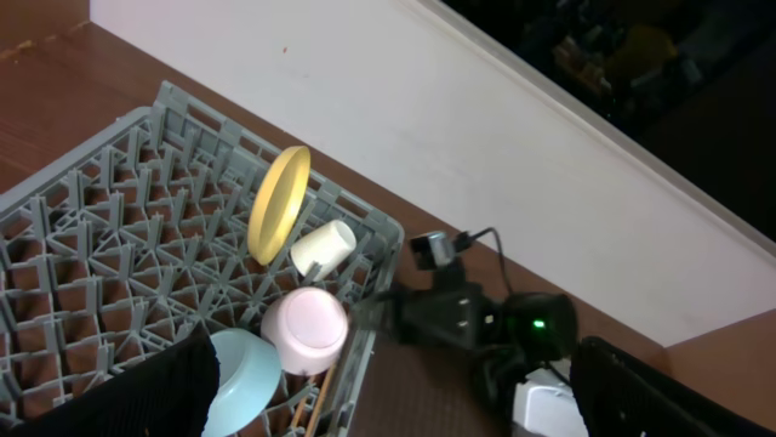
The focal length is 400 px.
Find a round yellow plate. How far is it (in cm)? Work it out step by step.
Pixel: (284, 183)
Opposite edges: (256, 257), (300, 145)
Size in the image = √((300 − 256)² + (257 − 145)²) = 120 px
Real size ≈ 16.5 cm
Depth = focal length × real size / size in the image = 400 × 16.5 / 120 = 55.0 cm
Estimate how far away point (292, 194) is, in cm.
63.4
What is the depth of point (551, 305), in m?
0.423
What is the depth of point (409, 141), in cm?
81.1
